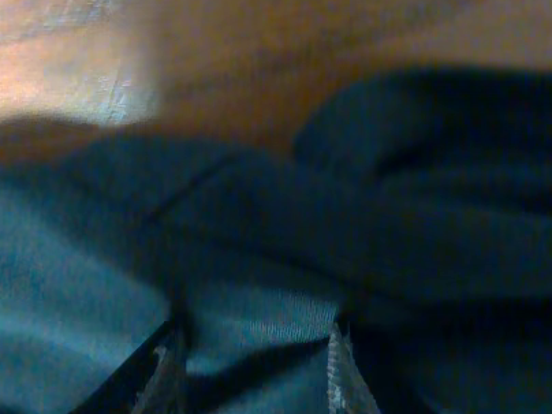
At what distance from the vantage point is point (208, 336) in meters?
0.098

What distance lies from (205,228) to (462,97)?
0.053 metres

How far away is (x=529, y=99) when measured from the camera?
0.254 ft

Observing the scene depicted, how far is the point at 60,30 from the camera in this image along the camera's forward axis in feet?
0.245

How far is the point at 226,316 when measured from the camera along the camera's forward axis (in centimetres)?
9.5

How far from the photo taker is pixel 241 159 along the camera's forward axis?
0.272 feet

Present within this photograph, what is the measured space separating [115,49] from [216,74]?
0.018 m

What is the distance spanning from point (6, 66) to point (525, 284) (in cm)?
10.7

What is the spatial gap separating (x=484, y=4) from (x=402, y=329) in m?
0.064

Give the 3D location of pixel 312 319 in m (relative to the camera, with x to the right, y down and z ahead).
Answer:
(0.008, 0.024, 0.095)

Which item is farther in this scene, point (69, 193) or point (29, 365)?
point (29, 365)

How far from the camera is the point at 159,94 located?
0.261 feet

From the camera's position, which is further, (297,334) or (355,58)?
(297,334)

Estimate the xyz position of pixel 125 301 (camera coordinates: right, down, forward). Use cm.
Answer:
(-3.2, 2.0, 9.2)

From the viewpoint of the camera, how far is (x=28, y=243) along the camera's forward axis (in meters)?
0.085

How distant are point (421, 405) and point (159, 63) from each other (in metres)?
0.069

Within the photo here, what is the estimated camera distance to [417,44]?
0.245ft

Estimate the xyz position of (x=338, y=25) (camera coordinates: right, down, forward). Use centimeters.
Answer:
(1.0, -3.0, 7.4)

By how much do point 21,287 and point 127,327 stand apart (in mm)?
23

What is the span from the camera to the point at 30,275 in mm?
88
